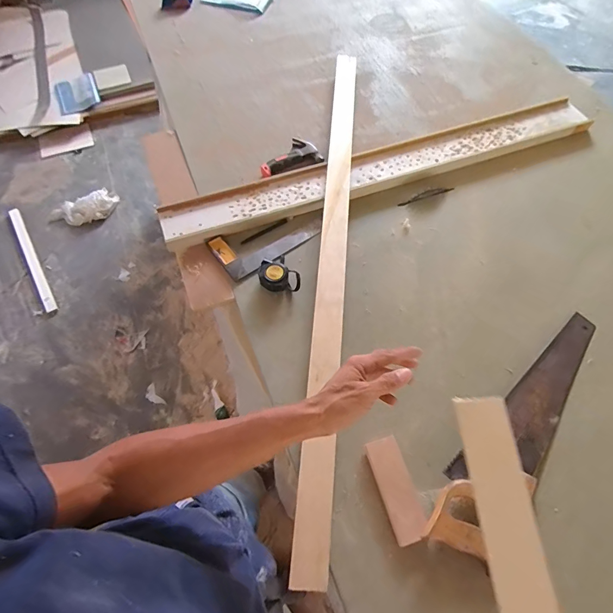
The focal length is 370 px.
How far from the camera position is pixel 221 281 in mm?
782

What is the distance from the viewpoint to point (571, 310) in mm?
749

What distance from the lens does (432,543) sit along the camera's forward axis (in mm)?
566

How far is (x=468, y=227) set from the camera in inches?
33.55

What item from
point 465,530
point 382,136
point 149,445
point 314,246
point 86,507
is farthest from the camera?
point 382,136

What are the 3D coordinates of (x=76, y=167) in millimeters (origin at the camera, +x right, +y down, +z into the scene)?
(-1190, -723, 1939)

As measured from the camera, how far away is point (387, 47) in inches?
45.80

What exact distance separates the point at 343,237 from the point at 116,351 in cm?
115.8

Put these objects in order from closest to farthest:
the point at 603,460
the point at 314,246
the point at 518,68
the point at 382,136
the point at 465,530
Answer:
the point at 465,530 < the point at 603,460 < the point at 314,246 < the point at 382,136 < the point at 518,68

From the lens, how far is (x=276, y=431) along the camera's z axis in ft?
1.380

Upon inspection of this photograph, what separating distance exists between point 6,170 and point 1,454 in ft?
7.225

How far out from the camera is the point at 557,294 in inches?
30.01

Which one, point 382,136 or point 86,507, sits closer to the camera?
point 86,507

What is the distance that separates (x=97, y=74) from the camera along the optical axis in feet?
6.344

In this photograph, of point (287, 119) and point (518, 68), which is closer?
point (287, 119)

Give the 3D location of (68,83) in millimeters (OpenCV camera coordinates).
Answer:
(-1246, -1163, 1956)

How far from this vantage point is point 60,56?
199.8 cm

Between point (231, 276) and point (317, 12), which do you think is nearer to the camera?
point (231, 276)

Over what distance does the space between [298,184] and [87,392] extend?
1218 millimetres

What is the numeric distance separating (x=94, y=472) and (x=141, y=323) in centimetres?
133.0

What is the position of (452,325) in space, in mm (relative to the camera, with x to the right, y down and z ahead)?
(293, 37, 748)

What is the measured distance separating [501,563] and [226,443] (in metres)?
0.326

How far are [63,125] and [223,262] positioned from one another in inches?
70.80
